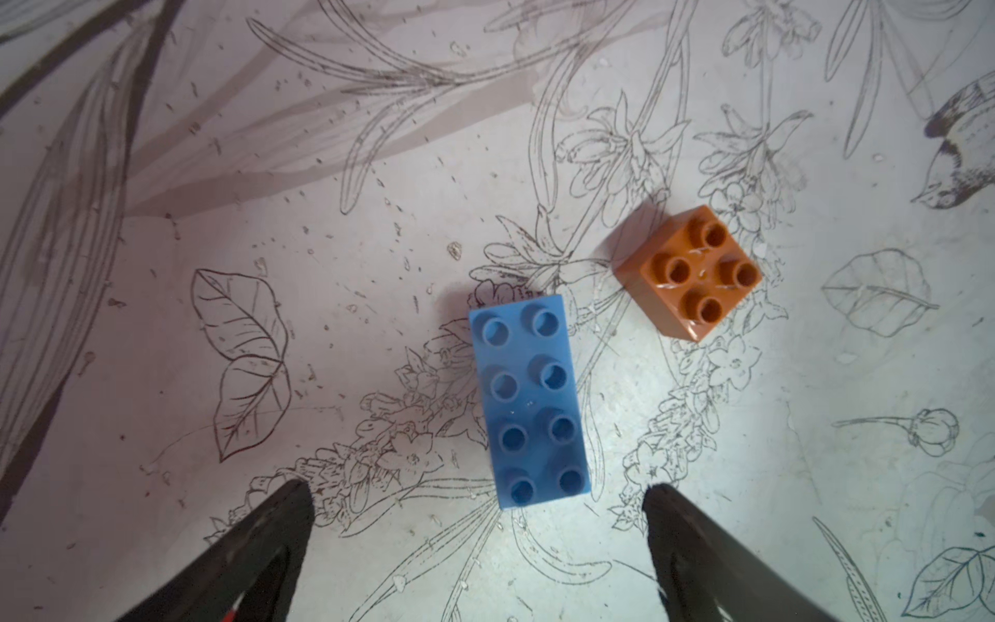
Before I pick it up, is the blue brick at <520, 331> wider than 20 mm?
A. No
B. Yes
B.
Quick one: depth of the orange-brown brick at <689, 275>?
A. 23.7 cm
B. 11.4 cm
B.
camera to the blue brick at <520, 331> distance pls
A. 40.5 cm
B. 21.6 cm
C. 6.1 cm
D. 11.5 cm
D.
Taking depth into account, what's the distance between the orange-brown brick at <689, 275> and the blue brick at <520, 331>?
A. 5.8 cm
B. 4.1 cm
A.
